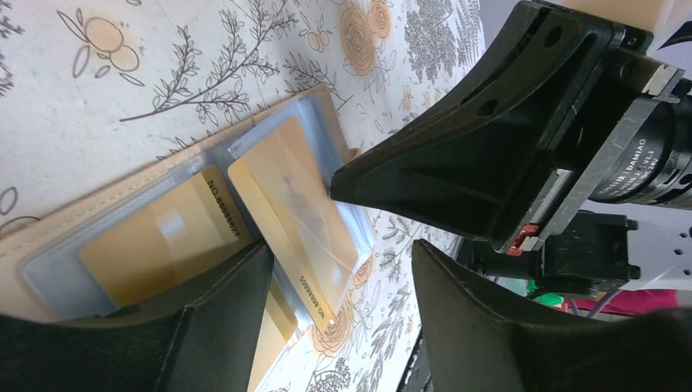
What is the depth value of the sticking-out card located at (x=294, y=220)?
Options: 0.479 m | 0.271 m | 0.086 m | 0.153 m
0.153 m
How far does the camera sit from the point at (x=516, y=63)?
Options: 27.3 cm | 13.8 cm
13.8 cm
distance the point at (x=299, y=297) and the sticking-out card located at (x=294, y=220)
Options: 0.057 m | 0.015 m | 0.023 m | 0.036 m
0.036 m
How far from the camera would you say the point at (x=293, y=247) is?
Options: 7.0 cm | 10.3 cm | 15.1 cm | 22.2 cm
15.1 cm
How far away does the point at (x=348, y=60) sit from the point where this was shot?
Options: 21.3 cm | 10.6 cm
21.3 cm
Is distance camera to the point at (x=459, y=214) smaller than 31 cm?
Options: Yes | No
Yes
